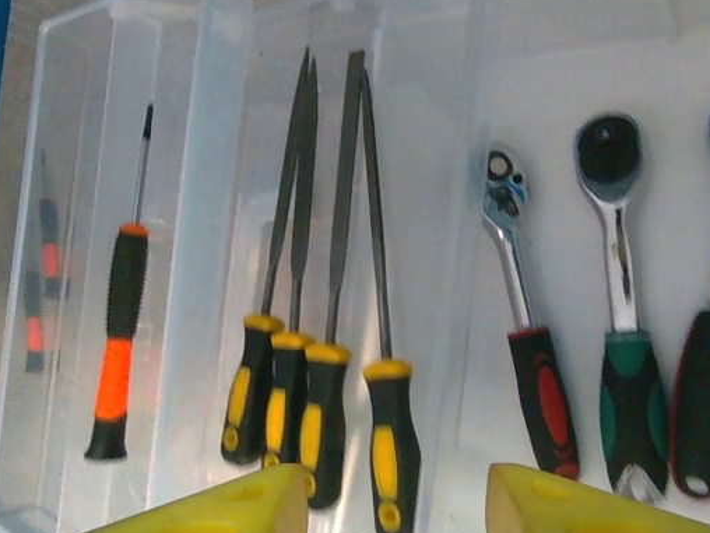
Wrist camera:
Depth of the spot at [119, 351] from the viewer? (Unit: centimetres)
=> 22.1 cm
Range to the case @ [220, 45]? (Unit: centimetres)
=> 19.6 cm
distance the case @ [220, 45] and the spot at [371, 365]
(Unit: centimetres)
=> 12.3 cm
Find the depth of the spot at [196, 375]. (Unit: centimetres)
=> 19.8 cm
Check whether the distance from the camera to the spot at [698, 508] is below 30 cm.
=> Yes
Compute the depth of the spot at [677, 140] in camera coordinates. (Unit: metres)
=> 0.210 m
